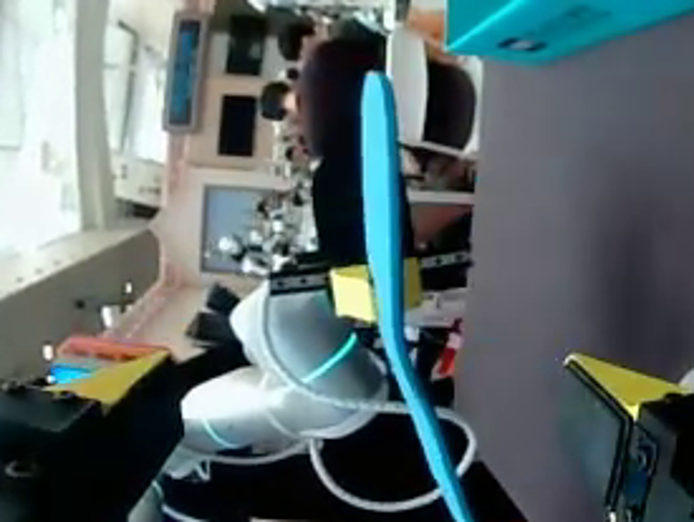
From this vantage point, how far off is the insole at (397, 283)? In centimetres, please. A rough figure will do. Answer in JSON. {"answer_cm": 24}
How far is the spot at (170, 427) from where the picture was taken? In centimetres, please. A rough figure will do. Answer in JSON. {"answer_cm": 11}
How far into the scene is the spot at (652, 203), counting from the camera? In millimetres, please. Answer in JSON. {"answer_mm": 452}
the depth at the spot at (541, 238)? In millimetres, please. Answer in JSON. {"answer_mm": 696}
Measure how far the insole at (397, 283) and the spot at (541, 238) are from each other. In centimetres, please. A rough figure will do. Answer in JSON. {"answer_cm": 52}
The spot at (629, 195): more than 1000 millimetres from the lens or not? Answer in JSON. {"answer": false}
